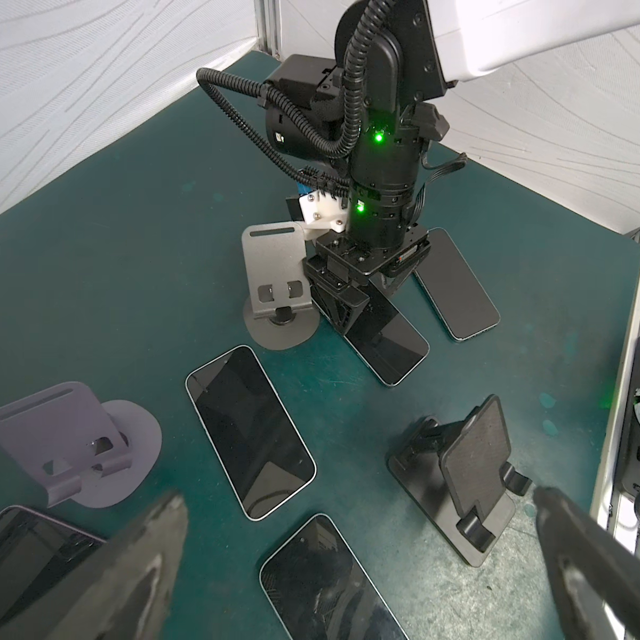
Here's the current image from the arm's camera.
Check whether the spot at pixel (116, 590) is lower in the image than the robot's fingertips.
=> Yes.
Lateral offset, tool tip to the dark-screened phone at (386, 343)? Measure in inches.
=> 1.2 in right.
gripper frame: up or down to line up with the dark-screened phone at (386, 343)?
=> Down.
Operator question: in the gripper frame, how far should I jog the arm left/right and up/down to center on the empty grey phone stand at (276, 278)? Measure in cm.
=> 8.1 cm left, then 4.3 cm down.
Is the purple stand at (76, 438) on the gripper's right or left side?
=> Left.
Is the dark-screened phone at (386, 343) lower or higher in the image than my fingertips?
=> Higher.
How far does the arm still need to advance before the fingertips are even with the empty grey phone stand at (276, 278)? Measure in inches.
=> About 10.2 in.
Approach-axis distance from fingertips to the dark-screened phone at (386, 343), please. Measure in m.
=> About 0.287 m.
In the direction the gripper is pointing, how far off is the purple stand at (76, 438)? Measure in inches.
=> About 5.1 in.
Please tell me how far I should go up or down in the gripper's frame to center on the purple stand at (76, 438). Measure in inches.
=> 4.2 in down.
